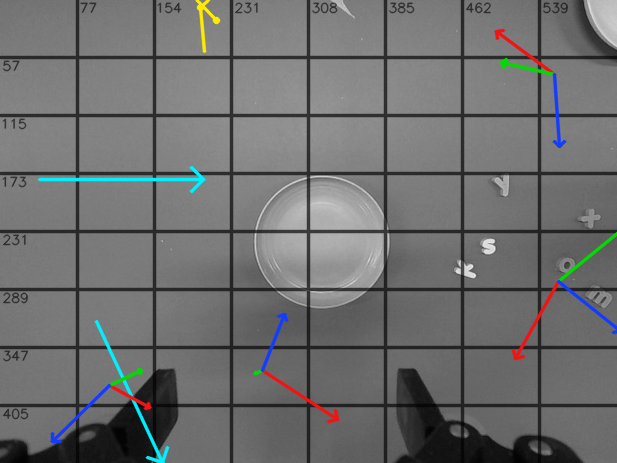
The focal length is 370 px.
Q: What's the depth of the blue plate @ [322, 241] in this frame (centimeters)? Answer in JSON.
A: {"result_cm": 56.6}
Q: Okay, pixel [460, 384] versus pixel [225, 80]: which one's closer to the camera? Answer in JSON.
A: {"result": "pixel [225, 80]"}
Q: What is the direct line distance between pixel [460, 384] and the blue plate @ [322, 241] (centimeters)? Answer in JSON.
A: {"result_cm": 33.2}
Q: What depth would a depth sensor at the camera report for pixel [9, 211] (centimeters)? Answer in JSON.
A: {"result_cm": 55.7}
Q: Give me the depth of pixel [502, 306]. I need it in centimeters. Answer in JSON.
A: {"result_cm": 59.2}
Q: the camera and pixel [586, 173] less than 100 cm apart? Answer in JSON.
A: {"result": true}
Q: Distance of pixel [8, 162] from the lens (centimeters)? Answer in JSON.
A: {"result_cm": 54.6}
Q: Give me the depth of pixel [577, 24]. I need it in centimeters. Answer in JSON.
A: {"result_cm": 52.7}
